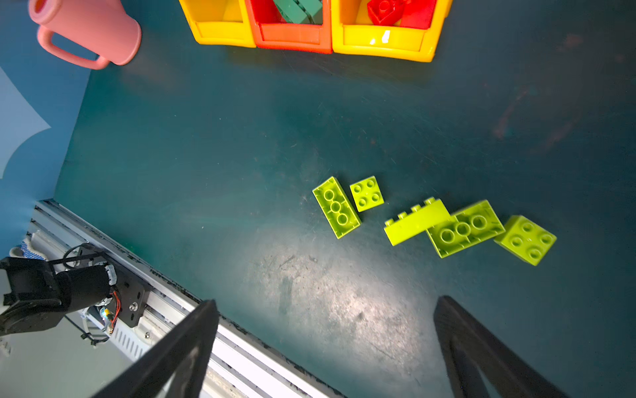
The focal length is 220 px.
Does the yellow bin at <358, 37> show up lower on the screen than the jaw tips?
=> No.
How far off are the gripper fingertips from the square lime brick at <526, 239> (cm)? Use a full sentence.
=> From the end effector fingertips to the square lime brick at <526, 239> it is 23.4 centimeters.
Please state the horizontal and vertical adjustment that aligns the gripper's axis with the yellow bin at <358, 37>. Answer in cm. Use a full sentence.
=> The sideways and vertical offset from the gripper's axis to the yellow bin at <358, 37> is 4.4 centimeters right and 12.3 centimeters up.
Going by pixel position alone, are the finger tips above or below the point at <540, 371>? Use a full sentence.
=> In the frame, the finger tips are above the point at <540, 371>.
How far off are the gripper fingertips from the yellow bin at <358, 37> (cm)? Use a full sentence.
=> From the end effector fingertips to the yellow bin at <358, 37> it is 28.4 centimeters.
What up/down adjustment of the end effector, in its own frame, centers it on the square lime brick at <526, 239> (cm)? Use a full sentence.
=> In the gripper's frame, the vertical correction needed to align with the square lime brick at <526, 239> is 4.7 centimeters down.
